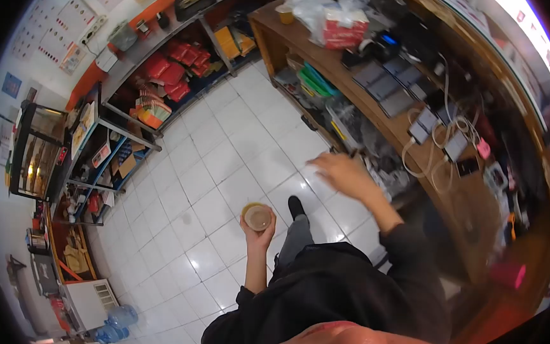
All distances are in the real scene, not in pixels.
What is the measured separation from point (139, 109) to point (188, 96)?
21.95 inches

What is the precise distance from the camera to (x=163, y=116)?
1658 millimetres

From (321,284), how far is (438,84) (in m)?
1.016

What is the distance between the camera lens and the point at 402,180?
984 mm

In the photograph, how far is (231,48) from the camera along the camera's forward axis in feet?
5.213

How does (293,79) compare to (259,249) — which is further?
(293,79)

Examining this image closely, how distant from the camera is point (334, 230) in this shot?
1349mm

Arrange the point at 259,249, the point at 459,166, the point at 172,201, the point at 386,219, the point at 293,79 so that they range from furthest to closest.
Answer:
the point at 172,201
the point at 293,79
the point at 459,166
the point at 259,249
the point at 386,219

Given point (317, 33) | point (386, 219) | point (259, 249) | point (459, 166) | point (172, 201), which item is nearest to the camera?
point (386, 219)

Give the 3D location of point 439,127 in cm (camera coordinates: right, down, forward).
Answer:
(68.8, -18.8, 58.9)

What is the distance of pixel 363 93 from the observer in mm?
674

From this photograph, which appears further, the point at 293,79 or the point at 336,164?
the point at 293,79

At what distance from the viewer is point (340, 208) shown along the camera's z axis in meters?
1.394

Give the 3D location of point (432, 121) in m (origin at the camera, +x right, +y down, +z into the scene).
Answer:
(0.649, -0.212, 0.597)

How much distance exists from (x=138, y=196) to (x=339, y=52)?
2.278 m

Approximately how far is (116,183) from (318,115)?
7.398 feet

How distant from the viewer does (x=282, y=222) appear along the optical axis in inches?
55.80

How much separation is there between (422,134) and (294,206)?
3.263 feet

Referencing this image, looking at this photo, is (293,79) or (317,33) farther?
(293,79)

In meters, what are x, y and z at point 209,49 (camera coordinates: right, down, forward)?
(-0.721, -1.330, 1.734)

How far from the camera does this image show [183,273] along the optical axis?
150.0cm

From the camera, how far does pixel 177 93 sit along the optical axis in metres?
1.646

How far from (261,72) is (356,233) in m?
1.710
